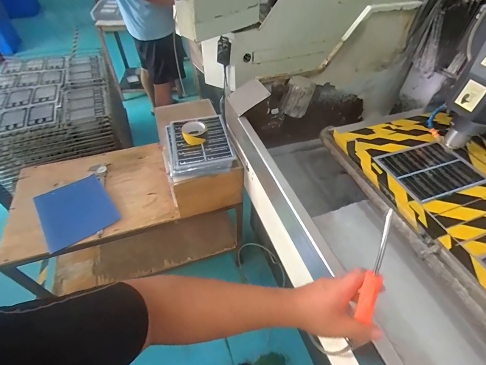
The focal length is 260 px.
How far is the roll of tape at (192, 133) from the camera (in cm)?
95.9
